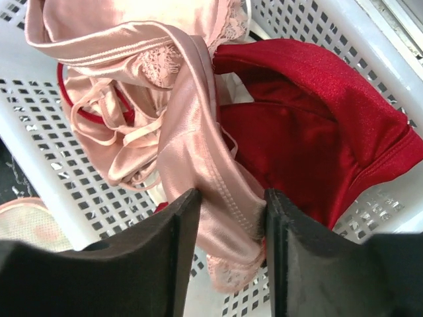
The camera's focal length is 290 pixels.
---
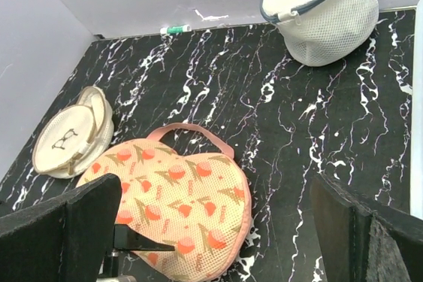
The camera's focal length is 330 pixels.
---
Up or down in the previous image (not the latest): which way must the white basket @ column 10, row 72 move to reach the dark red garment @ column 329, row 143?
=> Down.
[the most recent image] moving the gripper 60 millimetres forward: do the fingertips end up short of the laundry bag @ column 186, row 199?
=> Yes.
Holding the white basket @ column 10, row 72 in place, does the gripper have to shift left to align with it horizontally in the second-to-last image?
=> Yes.
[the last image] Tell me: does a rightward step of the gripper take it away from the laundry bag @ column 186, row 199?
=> Yes.
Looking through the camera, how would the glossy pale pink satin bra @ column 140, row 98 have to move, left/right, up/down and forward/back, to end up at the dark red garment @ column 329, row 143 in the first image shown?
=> Right by 144 millimetres, down by 42 millimetres and back by 58 millimetres.
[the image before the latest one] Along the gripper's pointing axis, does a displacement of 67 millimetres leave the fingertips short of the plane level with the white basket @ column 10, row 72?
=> Yes.
